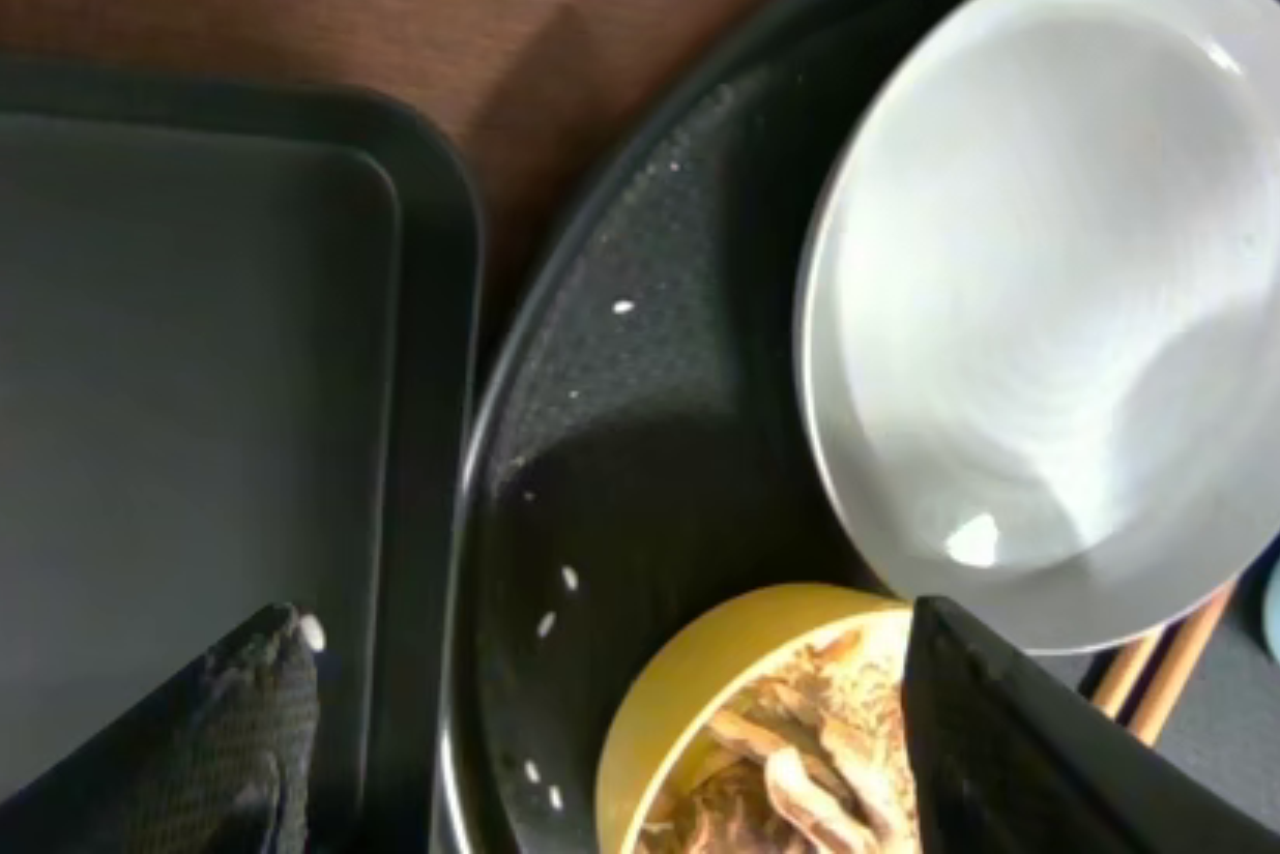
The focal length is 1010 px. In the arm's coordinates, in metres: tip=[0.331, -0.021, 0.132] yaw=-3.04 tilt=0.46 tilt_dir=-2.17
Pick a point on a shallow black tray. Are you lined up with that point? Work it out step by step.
Shallow black tray: at (51, 305)
Going straight down, the gripper lands at: (427, 387)
Error right in the image ≈ -0.076 m
Error up in the image ≈ 0.018 m
Image right, in the arm's axes = (cos(yaw), sin(yaw)) = (cos(-3.04), sin(-3.04)) = (-0.995, -0.101)
Image up, in the arm's axes = (-sin(yaw), cos(yaw)) = (0.101, -0.995)
Move = error right × image right + error up × image up = -0.076 × (-0.995, -0.101) + 0.018 × (0.101, -0.995) = (0.077, -0.010) m
Goal = tip + move = (0.331, -0.021) + (0.077, -0.010) = (0.408, -0.031) m
Length of the move = √(0.077² + (-0.010)²) = 0.078 m
Lined up (within 0.02 m)? 0.078 ≥ 0.02, so no
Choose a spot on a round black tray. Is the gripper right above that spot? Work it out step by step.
Round black tray: at (638, 470)
Going straight down, the gripper lands at: (427, 387)
Error right in the image ≈ 0.054 m
Error up in the image ≈ -0.028 m
Image right, in the arm's axes = (cos(yaw), sin(yaw)) = (cos(-3.04), sin(-3.04)) = (-0.995, -0.101)
Image up, in the arm's axes = (-sin(yaw), cos(yaw)) = (0.101, -0.995)
Move = error right × image right + error up × image up = 0.054 × (-0.995, -0.101) + (-0.028) × (0.101, -0.995) = (-0.057, 0.022) m
Goal = tip + move = (0.331, -0.021) + (-0.057, 0.022) = (0.274, 0.001) m
Length of the move = √((-0.057)² + 0.022²) = 0.061 m
Lined up (within 0.02 m)? 0.061 ≥ 0.02, so no
